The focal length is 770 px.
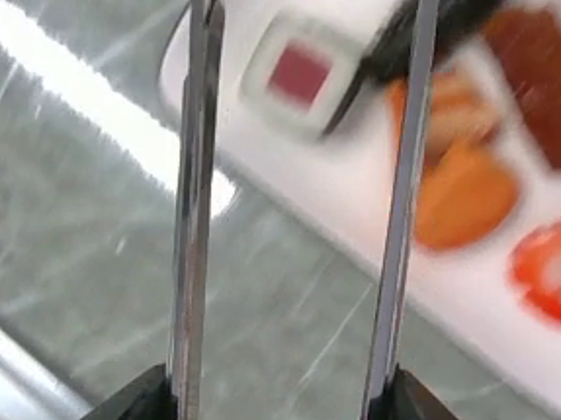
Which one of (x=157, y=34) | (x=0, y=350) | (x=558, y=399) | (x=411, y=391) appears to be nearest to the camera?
(x=411, y=391)

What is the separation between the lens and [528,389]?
0.320 meters

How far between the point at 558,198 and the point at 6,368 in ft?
0.958

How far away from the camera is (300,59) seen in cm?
32.4

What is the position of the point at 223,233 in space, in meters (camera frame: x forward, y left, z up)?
(0.375, 0.027, -0.012)

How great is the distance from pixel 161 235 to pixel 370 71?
0.131 meters

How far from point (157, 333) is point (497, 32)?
0.214 m

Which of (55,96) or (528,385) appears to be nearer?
(528,385)

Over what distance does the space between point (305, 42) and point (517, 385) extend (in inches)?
6.70

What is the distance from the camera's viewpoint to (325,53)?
32.2 centimetres

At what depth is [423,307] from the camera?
1.079 ft

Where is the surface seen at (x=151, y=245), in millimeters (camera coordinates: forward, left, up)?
(385, 64, -18)

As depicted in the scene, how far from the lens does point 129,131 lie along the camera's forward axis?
0.382 meters

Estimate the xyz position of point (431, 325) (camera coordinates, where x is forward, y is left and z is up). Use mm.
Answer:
(354, -70, -54)

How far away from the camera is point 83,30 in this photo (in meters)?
0.384

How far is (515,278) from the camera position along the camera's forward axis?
0.328m

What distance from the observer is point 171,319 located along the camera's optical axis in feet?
1.262

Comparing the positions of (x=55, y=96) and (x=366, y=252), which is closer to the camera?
(x=366, y=252)

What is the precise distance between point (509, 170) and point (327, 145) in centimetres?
7.9

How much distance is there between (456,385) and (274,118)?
0.492 feet

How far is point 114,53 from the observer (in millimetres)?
381

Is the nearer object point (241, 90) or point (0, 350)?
point (241, 90)

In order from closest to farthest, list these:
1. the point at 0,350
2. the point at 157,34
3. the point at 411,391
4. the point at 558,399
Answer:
the point at 411,391
the point at 558,399
the point at 157,34
the point at 0,350
